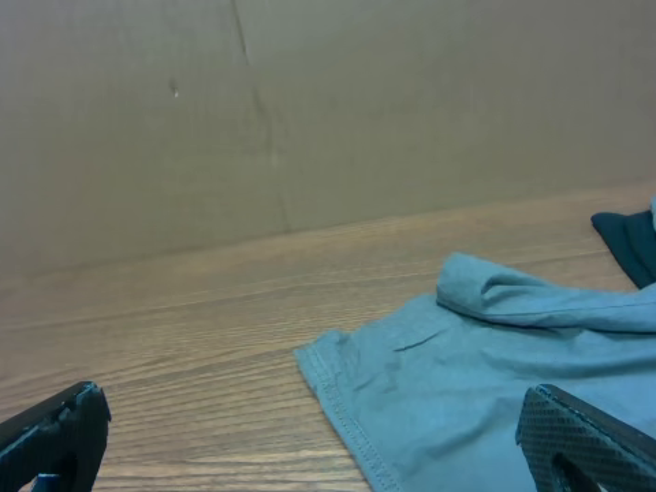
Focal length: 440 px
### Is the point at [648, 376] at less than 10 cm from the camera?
nope

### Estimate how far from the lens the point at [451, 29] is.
around 52.2 cm

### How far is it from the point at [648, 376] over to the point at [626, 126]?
around 38.7 cm

